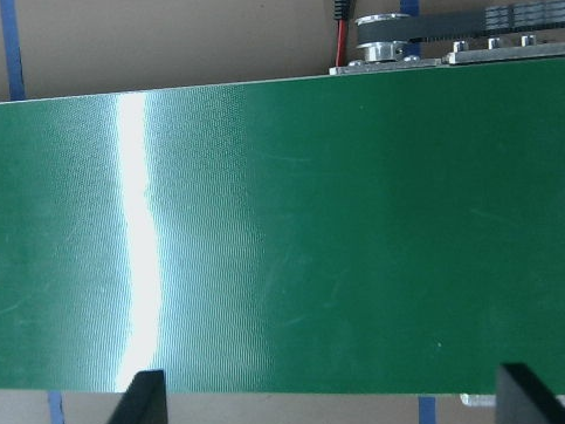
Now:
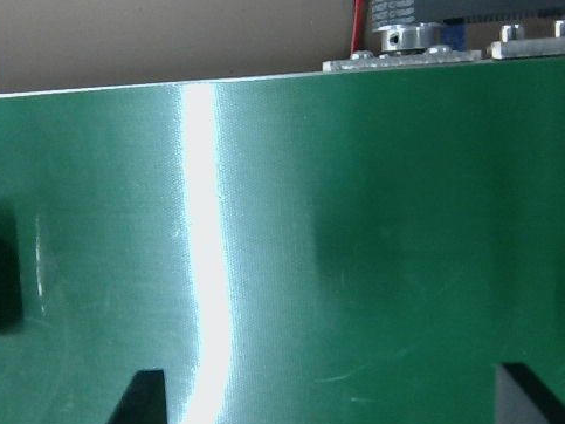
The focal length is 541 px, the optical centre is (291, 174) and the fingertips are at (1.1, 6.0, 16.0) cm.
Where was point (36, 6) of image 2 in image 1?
[67, 27]
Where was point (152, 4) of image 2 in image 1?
[171, 26]
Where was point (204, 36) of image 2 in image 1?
[215, 51]
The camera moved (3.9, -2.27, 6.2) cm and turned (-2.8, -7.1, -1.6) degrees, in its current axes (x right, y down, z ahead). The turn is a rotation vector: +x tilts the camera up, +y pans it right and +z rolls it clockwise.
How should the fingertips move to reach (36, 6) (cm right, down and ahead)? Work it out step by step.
Same point in image 1: (67, 27)
Lens distortion: small
Without the rotation = (67, 27) rotated by (2.8, 7.1, 1.6) degrees = (144, 0)
Disparity in x = 144 - 36 = 108 px
Pixels from centre = 144 - 291 = -147 px
Depth = (focal length * move right - pixels from centre * move ahead) / disparity = (541 * 3.9 - (-147) * 6.2) / 108 = (2109.9 - (-911.4)) / 108 = 3021.3 / 108 = 28.0 cm
Right of the camera = (x - centre x) * depth / focal length = (36 - 291) * 28.0 / 541 = -13.2 cm
Down from the camera = (y - centre y) * depth / focal length = (6 - 174) * 28.0 / 541 = -8.7 cm
From the fingertips = (right, down, depth) - fingertips = (-13.2, -8.7, 28.0) - (1.1, 6.0, 16.0) = (-14.3, -14.7, 12.0) cm
Is that point where the fingertips would close? no
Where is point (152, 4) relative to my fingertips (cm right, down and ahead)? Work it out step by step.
Same point in image 1: (171, 26)
Lens distortion: small
Without the rotation = (171, 26) rotated by (2.8, 7.1, 1.6) degrees = (243, -2)
Disparity in x = 243 - 152 = 91 px
Pixels from centre = 243 - 291 = -48 px
Depth = (focal length * move right - pixels from centre * move ahead) / disparity = (541 * 3.9 - (-48) * 6.2) / 91 = (2109.9 - (-297.6)) / 91 = 2407.5 / 91 = 26.5 cm
Right of the camera = (x - centre x) * depth / focal length = (152 - 291) * 26.5 / 541 = -6.8 cm
Down from the camera = (y - centre y) * depth / focal length = (4 - 174) * 26.5 / 541 = -8.3 cm
From the fingertips = (right, down, depth) - fingertips = (-6.8, -8.3, 26.5) - (1.1, 6.0, 16.0) = (-7.9, -14.3, 10.5) cm
Is that point where the fingertips would close? no
